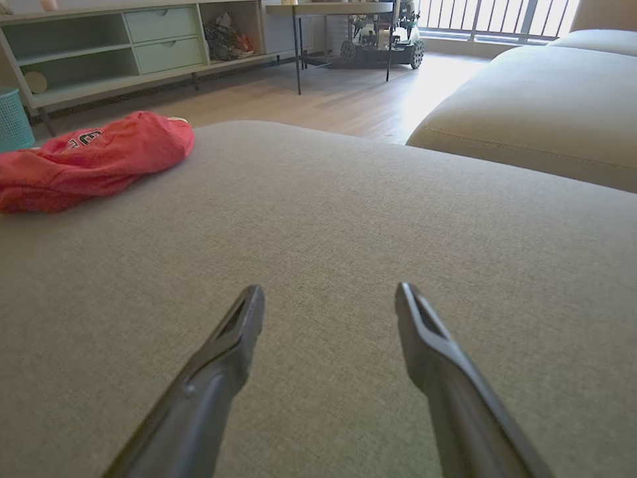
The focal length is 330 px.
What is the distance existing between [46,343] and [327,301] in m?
0.155

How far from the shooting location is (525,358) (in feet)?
0.455

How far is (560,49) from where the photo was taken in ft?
3.723

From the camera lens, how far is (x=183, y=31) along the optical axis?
199.2 cm

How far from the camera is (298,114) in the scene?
1842 millimetres

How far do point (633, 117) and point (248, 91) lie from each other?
2176 millimetres

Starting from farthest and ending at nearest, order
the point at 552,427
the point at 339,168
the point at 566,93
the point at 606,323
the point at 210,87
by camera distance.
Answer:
the point at 210,87 → the point at 566,93 → the point at 339,168 → the point at 606,323 → the point at 552,427

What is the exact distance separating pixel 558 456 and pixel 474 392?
0.081 metres

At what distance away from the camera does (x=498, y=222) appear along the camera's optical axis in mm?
226

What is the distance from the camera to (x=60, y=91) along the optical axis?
170.3 cm

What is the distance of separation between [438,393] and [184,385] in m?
0.057

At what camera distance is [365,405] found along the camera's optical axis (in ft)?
0.423

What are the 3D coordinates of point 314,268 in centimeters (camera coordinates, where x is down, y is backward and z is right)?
(1.8, -19.6, -0.3)

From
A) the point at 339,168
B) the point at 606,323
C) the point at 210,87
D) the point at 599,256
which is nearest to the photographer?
the point at 606,323

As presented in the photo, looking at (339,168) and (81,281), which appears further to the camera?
(339,168)

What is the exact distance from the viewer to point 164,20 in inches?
74.37

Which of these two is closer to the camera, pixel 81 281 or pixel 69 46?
pixel 81 281

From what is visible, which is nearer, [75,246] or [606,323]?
[606,323]

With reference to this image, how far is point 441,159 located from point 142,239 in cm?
28.8

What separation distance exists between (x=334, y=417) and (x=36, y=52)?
2.291 m

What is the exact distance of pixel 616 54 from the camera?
106.3cm

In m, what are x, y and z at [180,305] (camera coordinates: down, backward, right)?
(0.037, -0.182, -0.077)

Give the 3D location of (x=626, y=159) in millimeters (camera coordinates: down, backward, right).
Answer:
(-111, -437, 423)
